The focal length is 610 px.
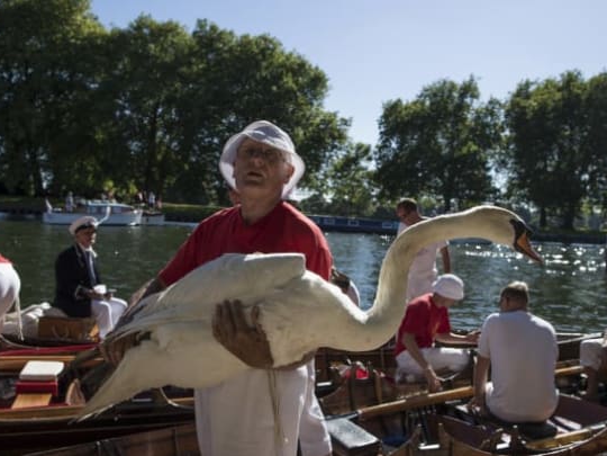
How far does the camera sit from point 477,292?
2290 centimetres

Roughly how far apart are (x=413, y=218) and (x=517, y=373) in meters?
3.54

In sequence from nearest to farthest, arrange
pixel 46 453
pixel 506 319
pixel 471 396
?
1. pixel 46 453
2. pixel 506 319
3. pixel 471 396

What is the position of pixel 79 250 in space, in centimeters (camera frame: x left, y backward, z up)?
(324, -897, -33)

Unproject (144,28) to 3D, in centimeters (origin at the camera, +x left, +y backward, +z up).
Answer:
(1357, -5280, 1699)

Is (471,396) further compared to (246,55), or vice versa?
(246,55)

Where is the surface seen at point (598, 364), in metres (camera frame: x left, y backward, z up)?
(-3.57, -7.34, -1.64)

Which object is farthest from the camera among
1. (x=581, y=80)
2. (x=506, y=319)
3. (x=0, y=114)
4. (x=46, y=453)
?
(x=581, y=80)

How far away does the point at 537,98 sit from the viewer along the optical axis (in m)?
60.2

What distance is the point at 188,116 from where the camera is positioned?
52.9m

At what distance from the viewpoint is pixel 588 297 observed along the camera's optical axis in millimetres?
22856

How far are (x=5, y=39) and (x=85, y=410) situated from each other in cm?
5433

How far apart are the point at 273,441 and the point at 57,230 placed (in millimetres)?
38514

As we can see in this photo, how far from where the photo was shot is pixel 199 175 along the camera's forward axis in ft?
181

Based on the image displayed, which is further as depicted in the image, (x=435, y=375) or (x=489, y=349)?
(x=435, y=375)

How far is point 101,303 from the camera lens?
9276 millimetres

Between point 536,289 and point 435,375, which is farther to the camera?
point 536,289

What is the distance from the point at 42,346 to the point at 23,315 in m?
1.26

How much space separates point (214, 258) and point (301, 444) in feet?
3.58

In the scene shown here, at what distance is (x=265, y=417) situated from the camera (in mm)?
2800

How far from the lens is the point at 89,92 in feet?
167

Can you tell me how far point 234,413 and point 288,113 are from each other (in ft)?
170

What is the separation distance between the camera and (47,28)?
167 feet
